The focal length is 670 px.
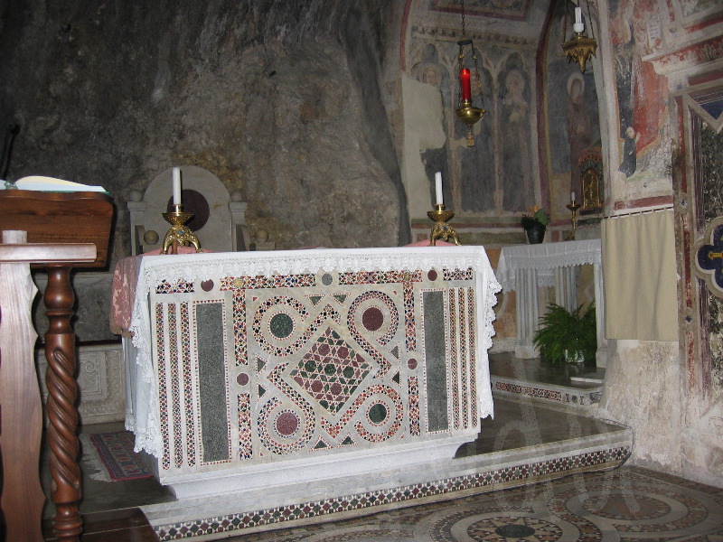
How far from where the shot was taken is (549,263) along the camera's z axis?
726 cm

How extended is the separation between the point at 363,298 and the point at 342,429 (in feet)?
2.42

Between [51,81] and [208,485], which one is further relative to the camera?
[51,81]

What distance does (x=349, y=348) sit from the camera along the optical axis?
3.78 m

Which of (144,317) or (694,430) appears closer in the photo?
(144,317)

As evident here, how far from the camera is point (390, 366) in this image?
387 cm

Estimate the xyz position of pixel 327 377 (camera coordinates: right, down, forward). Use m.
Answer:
(-0.19, 0.59, 3.73)

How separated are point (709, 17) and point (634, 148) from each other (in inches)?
37.7

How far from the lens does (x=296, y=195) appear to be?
30.6 ft

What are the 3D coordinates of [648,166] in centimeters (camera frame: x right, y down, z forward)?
(198, -72, 466)

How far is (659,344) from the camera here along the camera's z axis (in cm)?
461

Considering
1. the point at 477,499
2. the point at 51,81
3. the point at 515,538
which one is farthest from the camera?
the point at 51,81

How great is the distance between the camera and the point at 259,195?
367 inches

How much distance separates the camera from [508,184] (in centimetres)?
895

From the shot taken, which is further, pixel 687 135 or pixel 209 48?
pixel 209 48

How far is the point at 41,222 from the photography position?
5.98 ft

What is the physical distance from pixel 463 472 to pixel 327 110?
6.37 metres

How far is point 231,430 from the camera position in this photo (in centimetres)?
352

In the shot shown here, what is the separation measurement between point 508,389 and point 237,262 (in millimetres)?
3721

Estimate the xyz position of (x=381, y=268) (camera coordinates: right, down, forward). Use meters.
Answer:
(0.12, -0.01, 3.85)

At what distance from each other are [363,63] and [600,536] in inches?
279

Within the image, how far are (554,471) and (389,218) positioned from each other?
191 inches

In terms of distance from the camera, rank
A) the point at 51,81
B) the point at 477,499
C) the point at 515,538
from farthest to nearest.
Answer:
the point at 51,81 > the point at 477,499 > the point at 515,538
